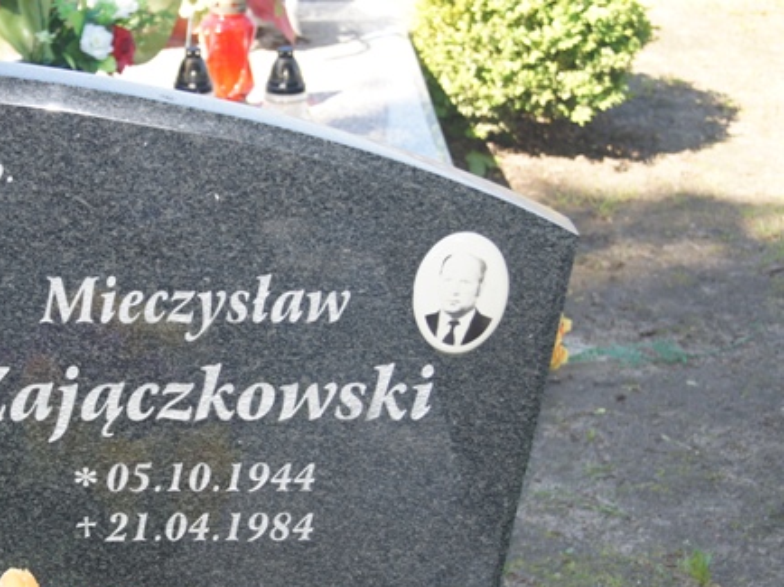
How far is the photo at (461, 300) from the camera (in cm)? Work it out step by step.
Edge pixels: (461, 232), (461, 353)
Actual size ≈ 11.7 cm
Size in the image = 353 - 232 = 121 px
Focal length ≈ 2150 px
Distance = focal length * actual size / size in the image = 2150 * 11.7 / 121 = 207.9 cm
